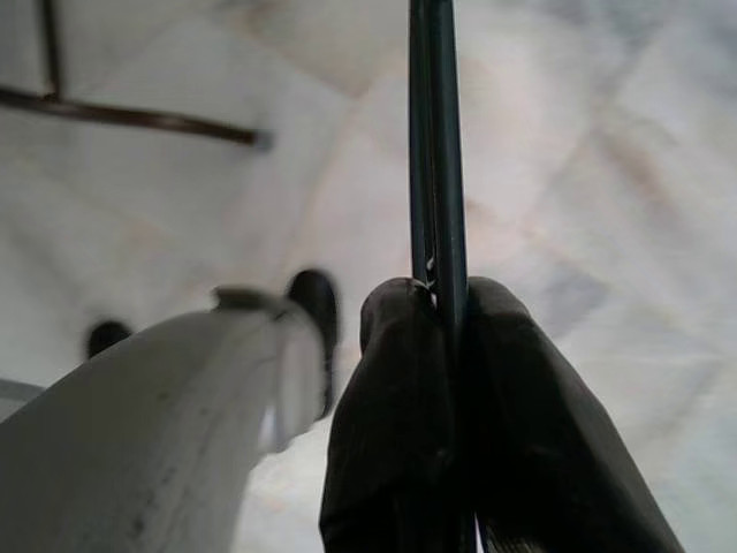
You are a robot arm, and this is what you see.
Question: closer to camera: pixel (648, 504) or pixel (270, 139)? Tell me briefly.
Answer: It's pixel (648, 504).

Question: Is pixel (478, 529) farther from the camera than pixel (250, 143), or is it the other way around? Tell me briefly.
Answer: That would be pixel (250, 143).

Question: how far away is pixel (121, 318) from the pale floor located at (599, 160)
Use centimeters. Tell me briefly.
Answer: I'd say 67 centimeters.

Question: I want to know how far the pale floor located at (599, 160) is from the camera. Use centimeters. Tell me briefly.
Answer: Around 61 centimeters.

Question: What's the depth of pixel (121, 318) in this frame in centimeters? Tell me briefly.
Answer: Somewhere near 63 centimeters.

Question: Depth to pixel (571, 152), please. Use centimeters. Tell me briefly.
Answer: Approximately 61 centimeters.

